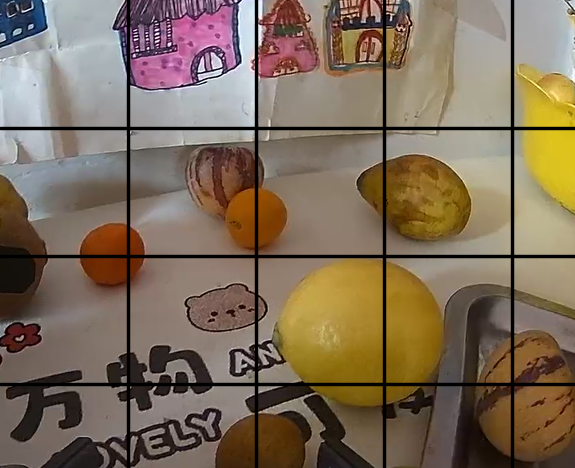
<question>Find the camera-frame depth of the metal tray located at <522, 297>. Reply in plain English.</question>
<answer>The metal tray located at <522, 297> has a depth from the camera of 23.8 centimeters.</answer>
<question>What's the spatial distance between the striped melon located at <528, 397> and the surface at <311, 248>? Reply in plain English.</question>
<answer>The estimated distance from the surface at <311, 248> to the striped melon located at <528, 397> is 16.0 centimeters.</answer>
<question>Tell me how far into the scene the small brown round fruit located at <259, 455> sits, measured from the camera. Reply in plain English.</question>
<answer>The estimated depth of the small brown round fruit located at <259, 455> from the camera is 13.6 centimeters.</answer>
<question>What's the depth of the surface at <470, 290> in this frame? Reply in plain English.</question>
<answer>The surface at <470, 290> has a depth from the camera of 23.9 centimeters.</answer>
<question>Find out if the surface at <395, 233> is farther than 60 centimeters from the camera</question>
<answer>no</answer>
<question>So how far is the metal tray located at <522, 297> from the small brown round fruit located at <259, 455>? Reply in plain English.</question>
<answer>Measured in 3D, the distance from the metal tray located at <522, 297> to the small brown round fruit located at <259, 455> is 17.4 centimeters.</answer>
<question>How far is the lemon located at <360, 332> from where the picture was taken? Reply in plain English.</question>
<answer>The z-distance from the camera to the lemon located at <360, 332> is 15.9 centimeters.</answer>
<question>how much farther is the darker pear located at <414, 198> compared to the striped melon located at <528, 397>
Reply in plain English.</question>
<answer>Relative to the camera, the darker pear located at <414, 198> is deeper than the striped melon located at <528, 397> by 13.3 centimeters.</answer>
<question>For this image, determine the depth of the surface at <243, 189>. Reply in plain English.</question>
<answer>The surface at <243, 189> sits 27.2 centimeters from the camera.</answer>
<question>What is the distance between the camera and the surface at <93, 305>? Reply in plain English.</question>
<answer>The surface at <93, 305> appears at a camera distance of 22.0 centimeters.</answer>
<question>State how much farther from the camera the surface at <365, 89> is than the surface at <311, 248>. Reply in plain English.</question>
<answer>In this image, the surface at <365, 89> is behind the surface at <311, 248> by roughly 7.8 centimeters.</answer>
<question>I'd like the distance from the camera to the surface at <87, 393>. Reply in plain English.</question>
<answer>The surface at <87, 393> appears at a camera distance of 17.2 centimeters.</answer>
